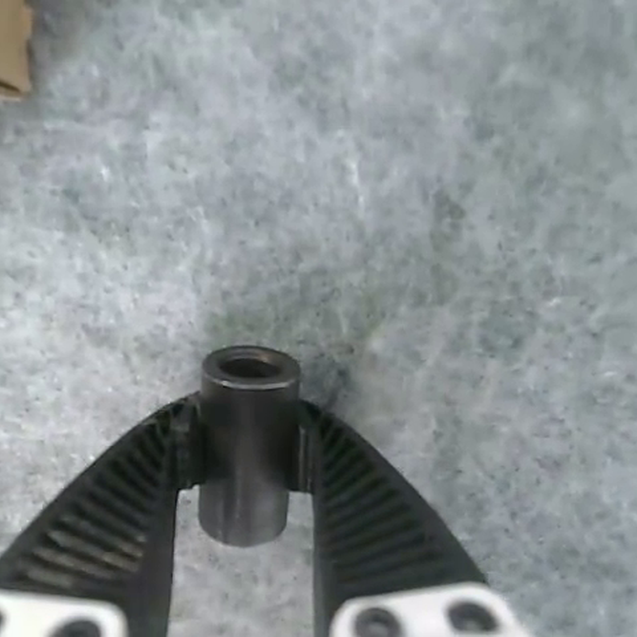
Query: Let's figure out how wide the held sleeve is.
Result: Roughly 1.9 centimetres.
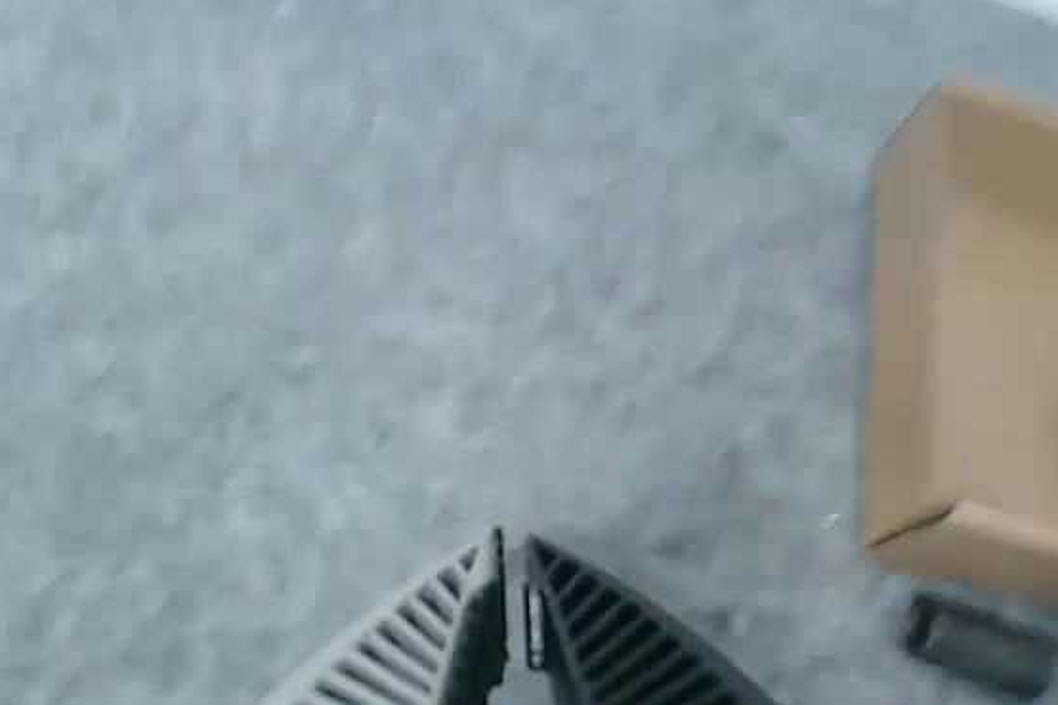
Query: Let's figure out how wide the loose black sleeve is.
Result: Roughly 1.9 centimetres.
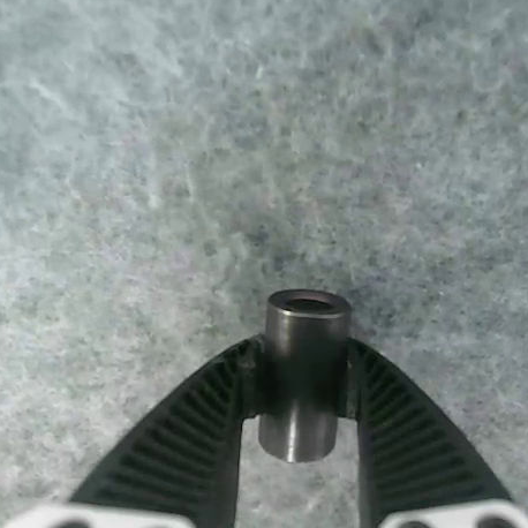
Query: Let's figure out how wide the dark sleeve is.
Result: Roughly 1.8 centimetres.
